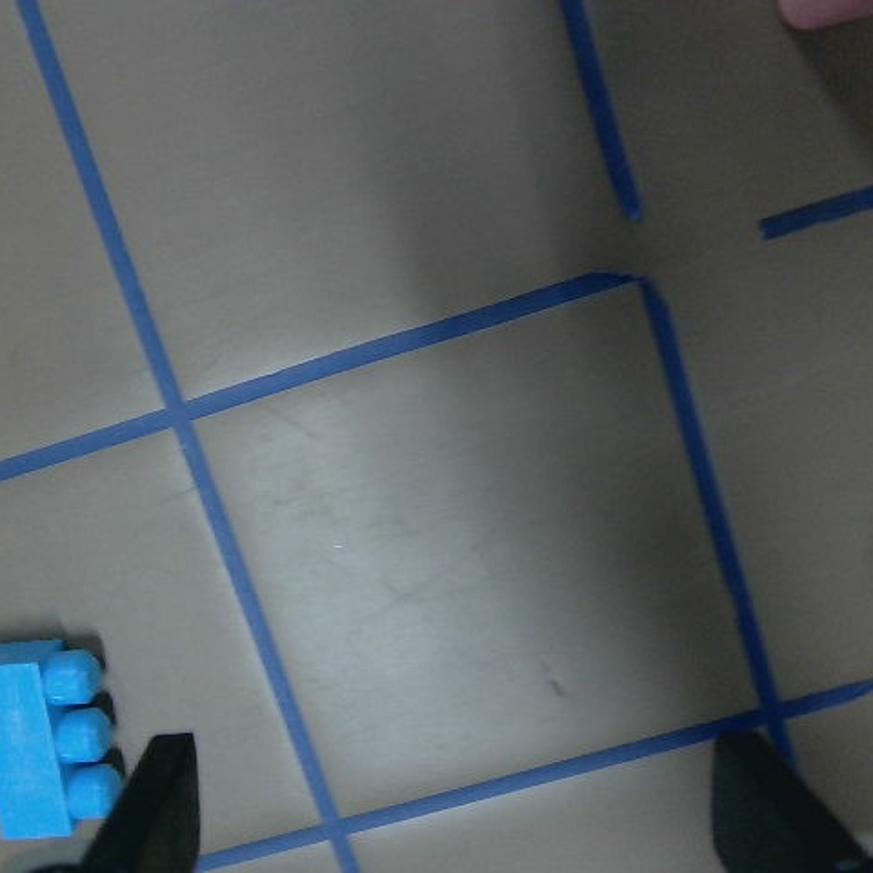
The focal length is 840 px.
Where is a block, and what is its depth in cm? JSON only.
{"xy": [44, 741], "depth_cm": 42.5}
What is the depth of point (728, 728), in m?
0.44
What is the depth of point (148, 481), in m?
0.43
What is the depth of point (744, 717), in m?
0.44
